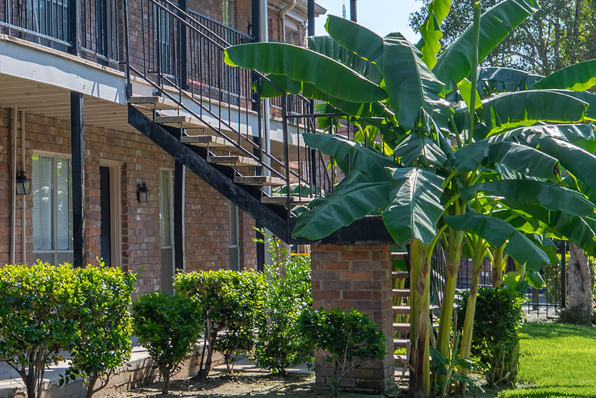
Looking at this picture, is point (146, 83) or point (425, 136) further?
point (146, 83)

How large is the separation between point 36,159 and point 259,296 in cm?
437

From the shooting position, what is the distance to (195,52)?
50.0ft

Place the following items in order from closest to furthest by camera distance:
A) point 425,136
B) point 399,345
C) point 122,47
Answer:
point 425,136 → point 399,345 → point 122,47

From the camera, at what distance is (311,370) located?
12.2 meters

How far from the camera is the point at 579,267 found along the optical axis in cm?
2010

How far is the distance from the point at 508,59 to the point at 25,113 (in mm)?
11200

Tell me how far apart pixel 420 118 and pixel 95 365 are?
343cm

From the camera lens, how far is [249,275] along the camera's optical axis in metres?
11.4

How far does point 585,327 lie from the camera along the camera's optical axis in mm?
19647

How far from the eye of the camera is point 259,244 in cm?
1504

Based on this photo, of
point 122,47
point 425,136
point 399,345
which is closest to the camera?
point 425,136

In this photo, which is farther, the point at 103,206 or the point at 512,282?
the point at 103,206

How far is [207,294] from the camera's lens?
11.0 metres

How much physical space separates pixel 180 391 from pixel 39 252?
4.28 meters

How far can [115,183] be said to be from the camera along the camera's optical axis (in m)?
16.1

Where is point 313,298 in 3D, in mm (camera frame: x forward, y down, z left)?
(10344, 941, -144)

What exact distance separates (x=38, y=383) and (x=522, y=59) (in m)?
15.0

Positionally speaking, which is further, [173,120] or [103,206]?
[103,206]

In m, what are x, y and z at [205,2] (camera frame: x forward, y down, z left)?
(18.51, -3.43, 1.62)

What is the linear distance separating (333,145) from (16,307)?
10.4ft

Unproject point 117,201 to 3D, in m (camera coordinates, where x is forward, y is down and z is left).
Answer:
(16.03, 0.03, 2.71)

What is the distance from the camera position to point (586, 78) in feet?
34.0
